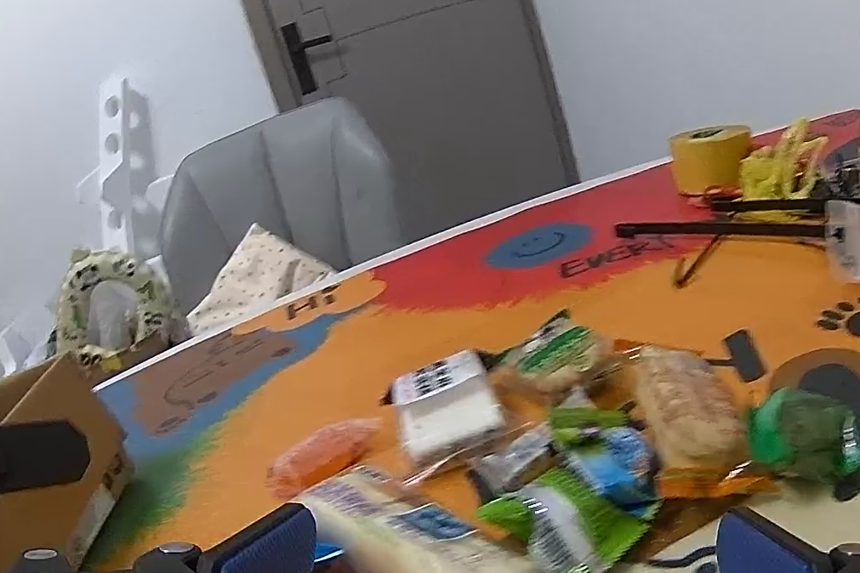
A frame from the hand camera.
Estimate the green cracker packet at x=571, y=530's real width, not how big it looks in the image. Give it in centimeters. Digits only.
4.5

Distance, the box at x=56, y=515 to the green cracker packet at x=571, y=530? Give it in centimeters. Digits only.
29.7

